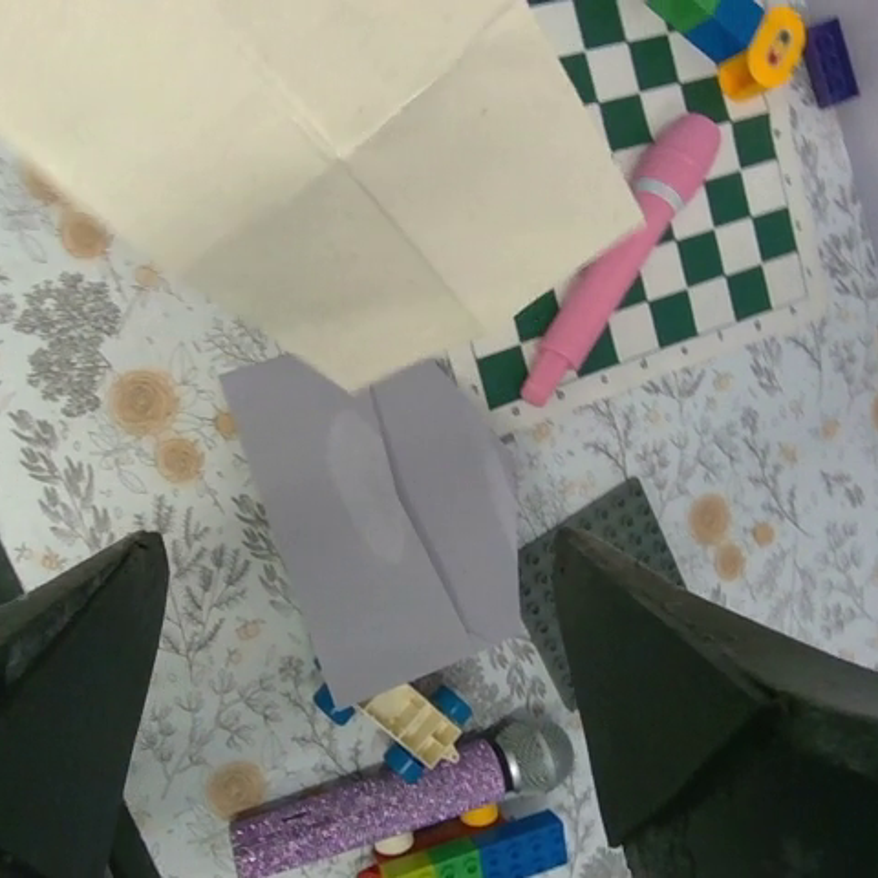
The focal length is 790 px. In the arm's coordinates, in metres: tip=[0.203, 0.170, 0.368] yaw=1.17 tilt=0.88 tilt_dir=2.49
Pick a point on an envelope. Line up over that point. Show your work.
Envelope: pixel (375, 513)
Spot straight below the gripper: (201, 458)
Offset right in the image ≈ 0.105 m
Offset up in the image ≈ -0.036 m
Image right, in the arm's axes = (cos(yaw), sin(yaw)) = (cos(1.17), sin(1.17)) = (0.390, 0.921)
Image up, in the arm's axes = (-sin(yaw), cos(yaw)) = (-0.921, 0.390)
Move = offset right · image right + offset up · image up = 0.105 · (0.390, 0.921) + (-0.036) · (-0.921, 0.390) = (0.074, 0.083) m
Target = tip + move = (0.203, 0.170) + (0.074, 0.083) = (0.277, 0.253) m
Length of the move = √(0.074² + 0.083²) = 0.111 m
Lined up already (within 0.02 m)? 0.111 ≥ 0.02, so no
